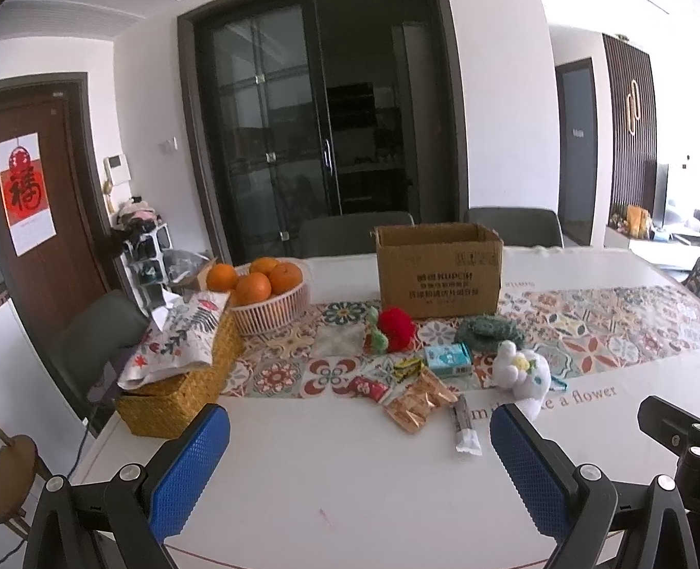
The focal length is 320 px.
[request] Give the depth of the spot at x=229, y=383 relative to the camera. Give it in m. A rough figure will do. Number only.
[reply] 0.50
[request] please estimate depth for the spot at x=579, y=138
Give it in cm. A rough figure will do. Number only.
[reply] 280
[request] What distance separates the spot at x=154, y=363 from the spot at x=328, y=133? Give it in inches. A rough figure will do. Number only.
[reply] 64
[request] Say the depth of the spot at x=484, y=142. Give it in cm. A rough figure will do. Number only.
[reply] 151
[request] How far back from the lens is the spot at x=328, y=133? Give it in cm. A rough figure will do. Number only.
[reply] 167
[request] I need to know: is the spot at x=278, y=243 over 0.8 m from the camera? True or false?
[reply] True.
